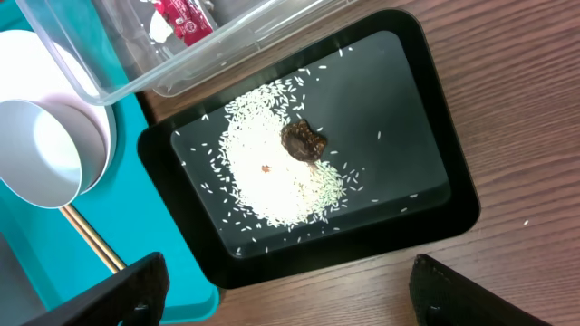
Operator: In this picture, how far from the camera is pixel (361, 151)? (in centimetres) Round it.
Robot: 28
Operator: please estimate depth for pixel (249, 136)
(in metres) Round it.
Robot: 0.30
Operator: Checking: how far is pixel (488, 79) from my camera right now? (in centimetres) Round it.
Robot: 24
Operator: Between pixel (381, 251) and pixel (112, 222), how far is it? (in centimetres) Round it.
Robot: 33
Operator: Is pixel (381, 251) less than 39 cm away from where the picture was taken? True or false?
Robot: True.
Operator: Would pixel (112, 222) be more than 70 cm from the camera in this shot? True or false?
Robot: False.
